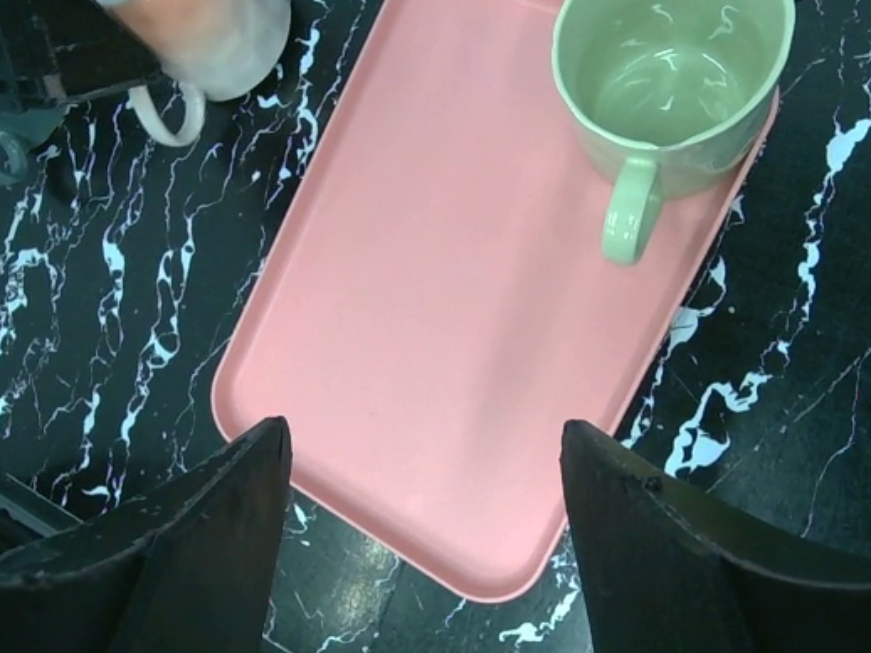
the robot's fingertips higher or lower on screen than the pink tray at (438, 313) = Lower.
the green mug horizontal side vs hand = Right.
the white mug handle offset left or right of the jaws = 0.159 m left.
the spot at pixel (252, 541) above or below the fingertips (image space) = Below.
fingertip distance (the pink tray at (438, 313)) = 0.216 m.
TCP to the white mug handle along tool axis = 0.260 m.
